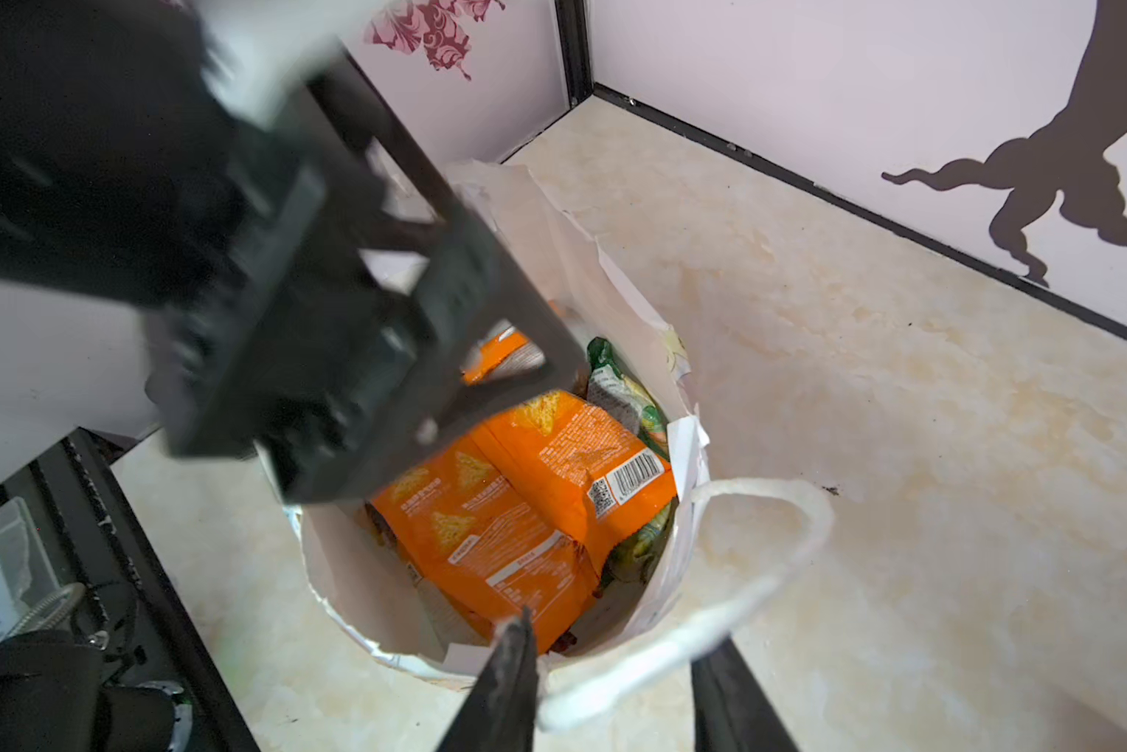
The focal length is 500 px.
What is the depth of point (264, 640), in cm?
38.7
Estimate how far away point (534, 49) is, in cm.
69.8
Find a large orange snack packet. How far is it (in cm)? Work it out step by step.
Location: (470, 533)
Endpoints: (443, 590), (527, 505)
Span in the image = √((527 − 443)² + (590 − 505)²) = 120 px
True span ≈ 5.4 cm
Depth = focal length × true span / span in the image = 500 × 5.4 / 120 = 22.5 cm
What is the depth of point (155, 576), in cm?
41.8
